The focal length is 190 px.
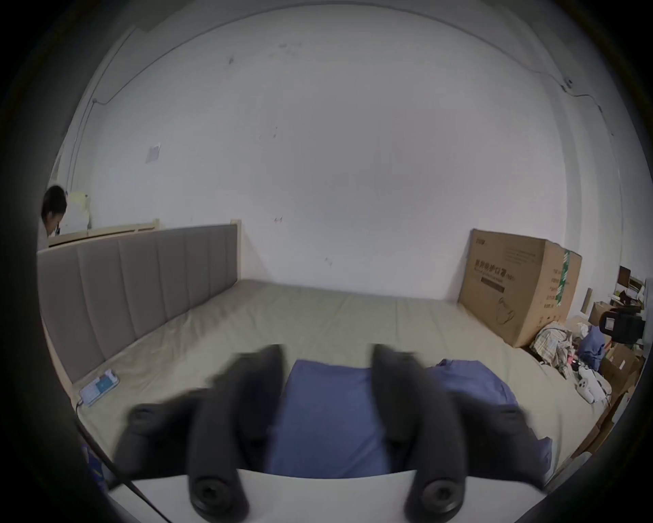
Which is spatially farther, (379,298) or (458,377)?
(379,298)

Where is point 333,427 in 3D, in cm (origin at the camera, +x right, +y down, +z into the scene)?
(1.5, 35.3, 31.3)

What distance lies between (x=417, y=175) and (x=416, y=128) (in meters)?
0.326

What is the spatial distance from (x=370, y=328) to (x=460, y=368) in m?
0.393

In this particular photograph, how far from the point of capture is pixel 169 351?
429 millimetres

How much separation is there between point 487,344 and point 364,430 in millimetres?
684

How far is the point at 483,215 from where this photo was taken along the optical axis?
1.002 m

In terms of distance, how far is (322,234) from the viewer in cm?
114.3

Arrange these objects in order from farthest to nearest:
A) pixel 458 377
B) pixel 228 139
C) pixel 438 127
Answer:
pixel 228 139, pixel 438 127, pixel 458 377

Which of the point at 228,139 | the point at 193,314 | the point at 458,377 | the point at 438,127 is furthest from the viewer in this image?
the point at 228,139

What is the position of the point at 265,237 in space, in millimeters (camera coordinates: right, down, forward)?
(-391, -156, 1181)

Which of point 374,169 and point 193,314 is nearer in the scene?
point 193,314

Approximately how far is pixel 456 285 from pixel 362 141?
111.4cm

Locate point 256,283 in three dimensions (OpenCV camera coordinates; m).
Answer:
(-0.443, 0.135, 1.159)

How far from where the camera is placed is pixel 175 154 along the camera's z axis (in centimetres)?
110.6

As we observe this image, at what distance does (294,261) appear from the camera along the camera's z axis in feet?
3.913

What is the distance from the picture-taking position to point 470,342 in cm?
62.6

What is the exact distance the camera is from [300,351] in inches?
22.66

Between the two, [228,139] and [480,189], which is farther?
[228,139]

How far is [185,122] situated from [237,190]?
0.926 metres

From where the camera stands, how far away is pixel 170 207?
1.201 metres

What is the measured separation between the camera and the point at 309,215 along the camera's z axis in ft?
3.703

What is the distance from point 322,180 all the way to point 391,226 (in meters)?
0.490
